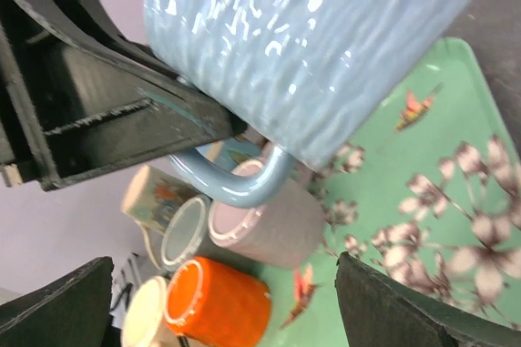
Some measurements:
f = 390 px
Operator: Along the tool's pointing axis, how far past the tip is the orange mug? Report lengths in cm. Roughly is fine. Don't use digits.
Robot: ten centimetres
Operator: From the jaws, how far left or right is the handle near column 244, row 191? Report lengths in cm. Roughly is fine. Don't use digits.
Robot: one centimetre to the right
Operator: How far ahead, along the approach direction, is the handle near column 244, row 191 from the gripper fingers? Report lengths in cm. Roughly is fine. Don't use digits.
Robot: four centimetres
